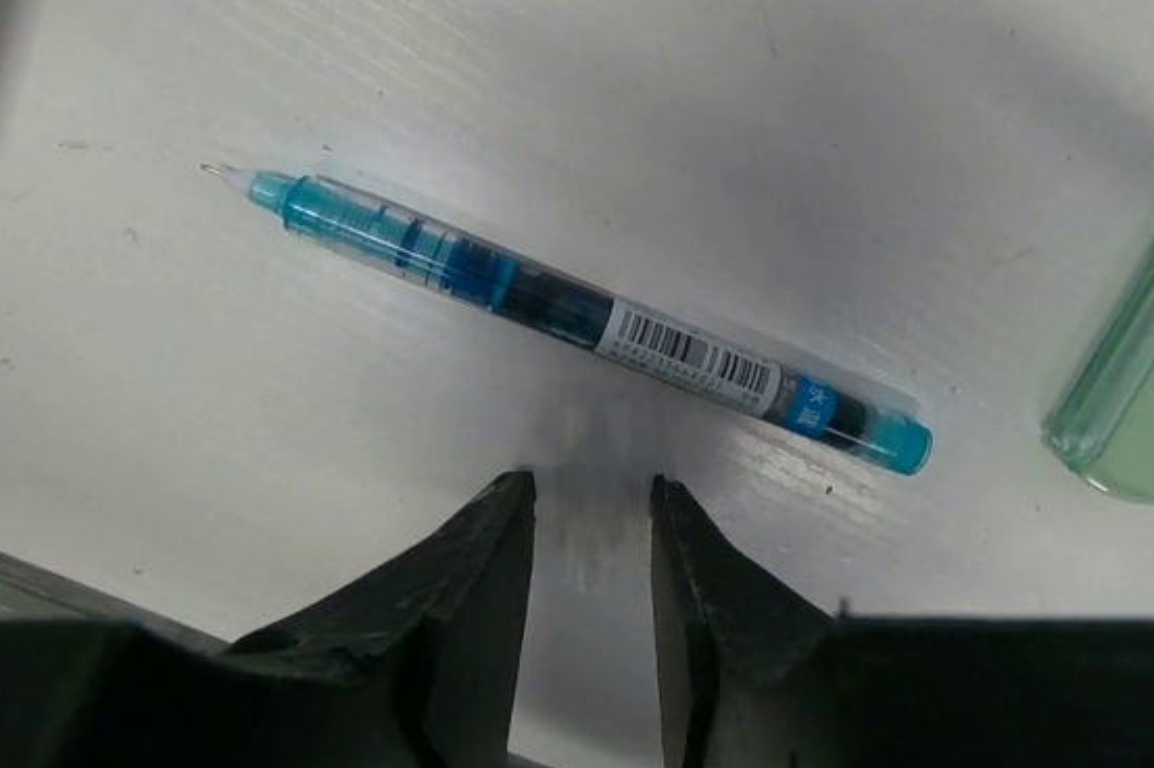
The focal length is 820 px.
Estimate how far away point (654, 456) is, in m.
0.146
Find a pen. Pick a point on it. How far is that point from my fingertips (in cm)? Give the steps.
Where the fingertips would meet: pixel (586, 494), depth ≈ 14.9 cm
Pen: pixel (362, 226), depth ≈ 12.1 cm
Ahead = object depth - fingertip depth = 12.1 - 14.9 = -2.8 cm
Right of the fingertips ≈ -3.2 cm
Down from the fingertips ≈ -4.3 cm
Total distance = √(ahead² + right² + down²) = √((-2.8)² + (-3.2)² + (-4.3)²) = 6.0 cm
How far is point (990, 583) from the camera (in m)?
0.159
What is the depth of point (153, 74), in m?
0.117
